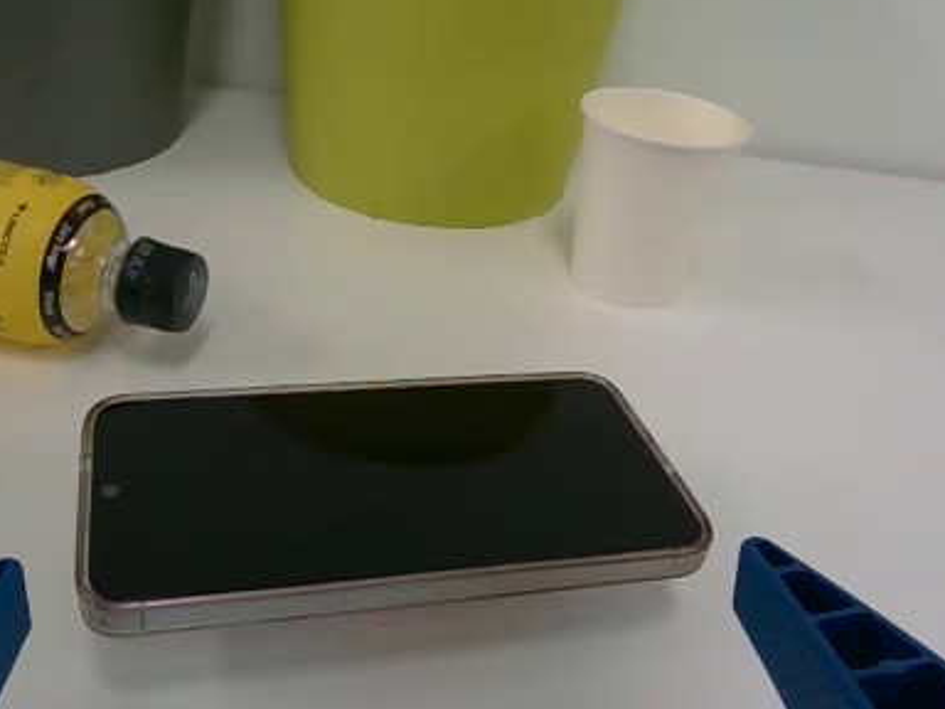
If someone meant to list the black phone and the white paper cup from right to left but mistakenly went left to right, which would they name first, the white paper cup or the black phone?
Options: the black phone | the white paper cup
=> the black phone
If the white paper cup and the black phone were packed in a box in reverse order from how the photo shows them, which side would the white paper cup be on, left or right?
Options: right | left
=> left
Would a student be correct in claiming the camera is closer to the black phone than to the white paper cup?
Options: no | yes
=> yes
